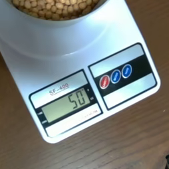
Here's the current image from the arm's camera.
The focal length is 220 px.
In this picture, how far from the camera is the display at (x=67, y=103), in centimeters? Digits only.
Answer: 23.8
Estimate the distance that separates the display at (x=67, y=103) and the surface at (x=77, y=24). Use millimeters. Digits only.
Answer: 84
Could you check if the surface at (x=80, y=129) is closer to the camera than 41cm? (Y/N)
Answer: Y
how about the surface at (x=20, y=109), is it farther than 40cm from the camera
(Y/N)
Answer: N
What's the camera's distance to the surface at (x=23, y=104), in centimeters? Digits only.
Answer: 24.8
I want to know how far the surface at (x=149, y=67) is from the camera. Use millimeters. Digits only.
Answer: 259
